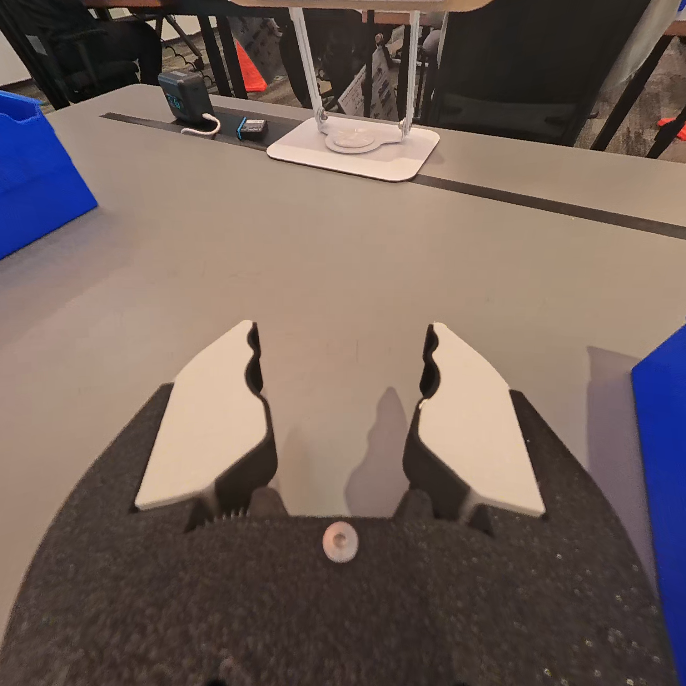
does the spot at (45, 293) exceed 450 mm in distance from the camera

No.

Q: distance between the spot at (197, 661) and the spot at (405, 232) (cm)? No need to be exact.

32 cm.

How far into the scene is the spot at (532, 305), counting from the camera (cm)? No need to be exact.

24 cm.

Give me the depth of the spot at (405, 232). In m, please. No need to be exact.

0.30 m.

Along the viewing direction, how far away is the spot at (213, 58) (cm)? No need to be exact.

202 cm.

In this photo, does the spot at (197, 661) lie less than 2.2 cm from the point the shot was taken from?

No.

